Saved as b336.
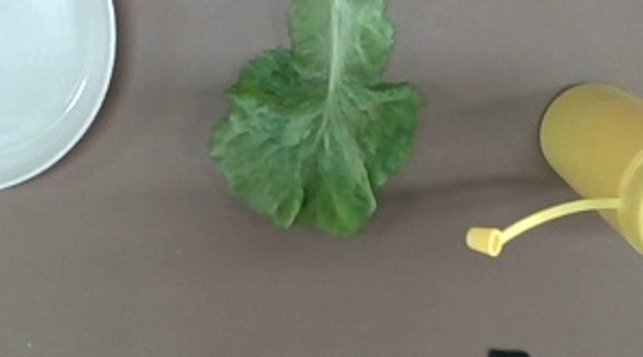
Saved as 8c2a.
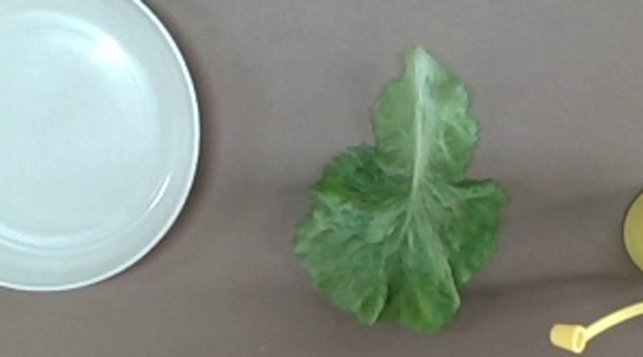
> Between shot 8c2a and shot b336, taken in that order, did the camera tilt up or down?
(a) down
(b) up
a
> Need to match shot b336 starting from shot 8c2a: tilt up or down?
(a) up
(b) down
b
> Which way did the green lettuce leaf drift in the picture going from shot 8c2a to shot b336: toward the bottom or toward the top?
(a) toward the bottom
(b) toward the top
b
